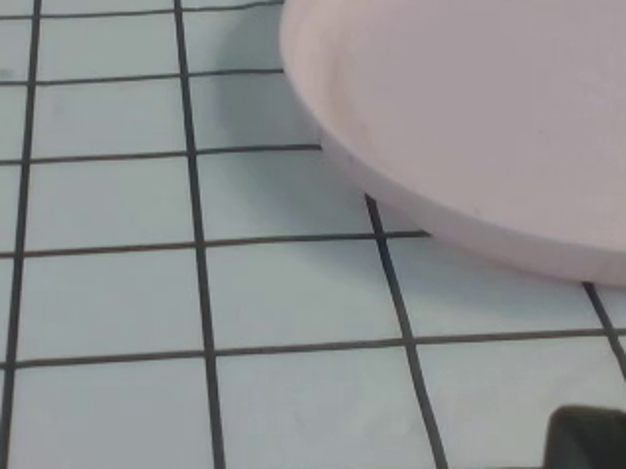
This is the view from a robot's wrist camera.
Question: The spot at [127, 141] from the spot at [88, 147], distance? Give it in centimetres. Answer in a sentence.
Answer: Going straight from the spot at [127, 141] to the spot at [88, 147] covers 1.2 centimetres.

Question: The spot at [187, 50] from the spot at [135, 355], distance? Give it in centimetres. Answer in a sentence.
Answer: Going straight from the spot at [187, 50] to the spot at [135, 355] covers 13.6 centimetres.

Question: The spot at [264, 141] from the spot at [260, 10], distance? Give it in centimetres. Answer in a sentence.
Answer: Going straight from the spot at [264, 141] to the spot at [260, 10] covers 7.4 centimetres.

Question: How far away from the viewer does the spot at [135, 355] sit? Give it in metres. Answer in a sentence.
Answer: In camera coordinates, the spot at [135, 355] has a depth of 0.292 metres.

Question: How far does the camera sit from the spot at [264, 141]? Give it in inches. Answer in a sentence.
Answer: The spot at [264, 141] sits 14.1 inches from the camera.

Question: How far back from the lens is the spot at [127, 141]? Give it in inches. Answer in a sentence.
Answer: In this image, the depth of the spot at [127, 141] is roughly 14.0 inches.

